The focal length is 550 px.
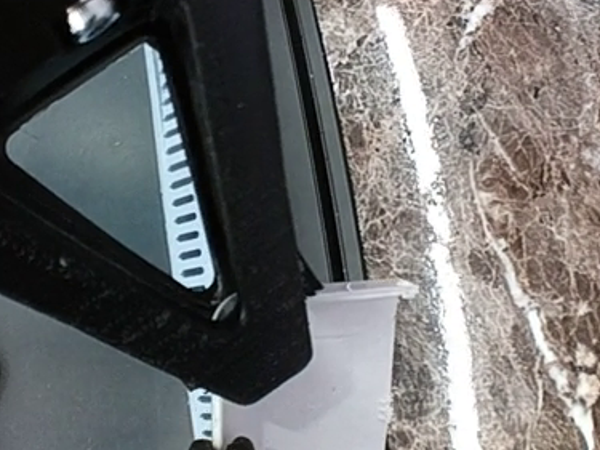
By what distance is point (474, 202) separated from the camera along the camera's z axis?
23.5cm

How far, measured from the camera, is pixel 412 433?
9.76 inches

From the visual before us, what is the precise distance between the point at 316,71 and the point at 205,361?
0.726ft

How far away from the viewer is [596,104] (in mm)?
205

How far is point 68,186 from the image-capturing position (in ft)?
1.28

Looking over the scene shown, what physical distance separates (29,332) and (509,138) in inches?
15.58

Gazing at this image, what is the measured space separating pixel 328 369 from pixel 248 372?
0.02 metres

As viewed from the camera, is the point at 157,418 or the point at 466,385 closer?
the point at 466,385

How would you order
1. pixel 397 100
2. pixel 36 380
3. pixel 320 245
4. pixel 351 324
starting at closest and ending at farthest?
pixel 351 324 → pixel 397 100 → pixel 320 245 → pixel 36 380

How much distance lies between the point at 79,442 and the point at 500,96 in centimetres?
37.8

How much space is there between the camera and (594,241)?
0.678 ft

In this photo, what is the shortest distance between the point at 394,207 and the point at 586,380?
0.388 feet

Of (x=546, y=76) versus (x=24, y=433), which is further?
(x=24, y=433)

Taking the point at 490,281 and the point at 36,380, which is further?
the point at 36,380

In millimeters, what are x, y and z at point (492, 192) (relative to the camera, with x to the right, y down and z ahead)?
(84, -13, 231)

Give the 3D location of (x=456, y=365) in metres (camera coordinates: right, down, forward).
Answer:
(0.072, 0.064, 0.238)

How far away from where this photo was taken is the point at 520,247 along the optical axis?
0.22 m

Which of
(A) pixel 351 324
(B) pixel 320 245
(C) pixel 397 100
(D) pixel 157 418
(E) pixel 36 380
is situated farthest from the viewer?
(E) pixel 36 380

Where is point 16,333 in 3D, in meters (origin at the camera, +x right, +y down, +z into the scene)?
(-0.247, 0.101, 0.435)

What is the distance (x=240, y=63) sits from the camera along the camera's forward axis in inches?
2.54

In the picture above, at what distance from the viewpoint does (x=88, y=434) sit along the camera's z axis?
37.7cm

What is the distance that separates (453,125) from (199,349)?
19.1cm

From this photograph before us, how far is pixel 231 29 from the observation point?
6.2cm
